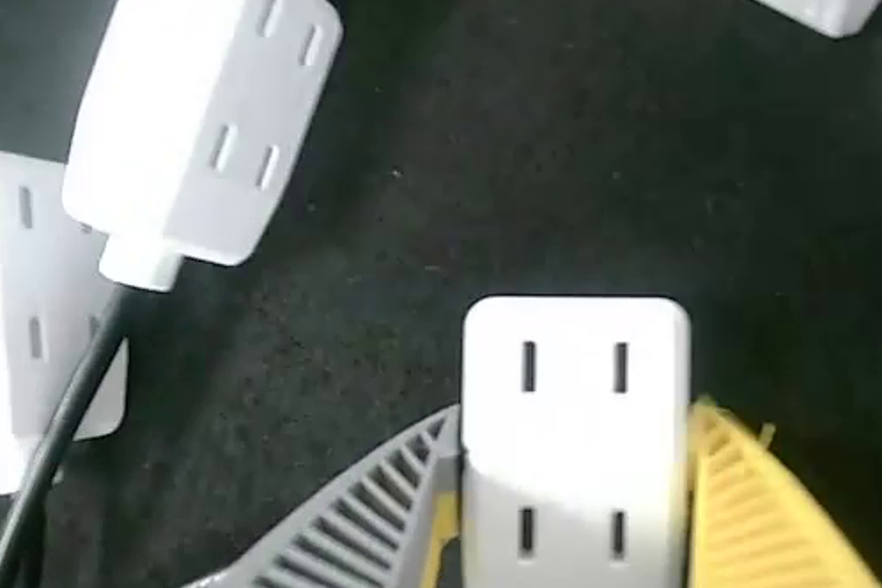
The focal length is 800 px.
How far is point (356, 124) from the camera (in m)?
0.14
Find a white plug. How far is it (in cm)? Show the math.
Pixel: (574, 381)
Endpoints: (464, 502), (686, 502)
Size in pixels = 686 − 464 = 222 px
Real size ≈ 2.9 cm
Depth = focal length × real size ÷ size in pixels = 800 × 2.9 ÷ 222 = 10.5 cm
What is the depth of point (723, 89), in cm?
12.5
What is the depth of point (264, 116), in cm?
13.3
